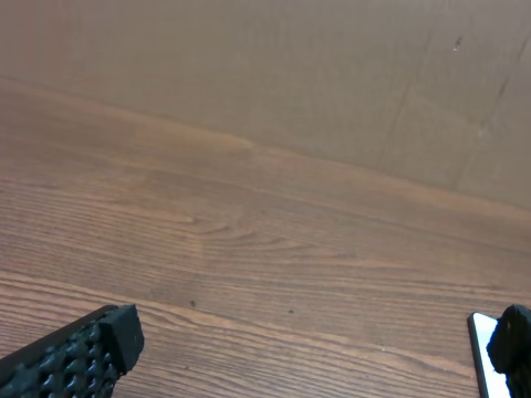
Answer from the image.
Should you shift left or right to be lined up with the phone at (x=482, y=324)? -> right
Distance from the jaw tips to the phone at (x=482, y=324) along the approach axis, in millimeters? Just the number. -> 191
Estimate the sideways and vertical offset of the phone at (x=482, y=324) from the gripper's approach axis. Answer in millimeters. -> 177 right and 192 down
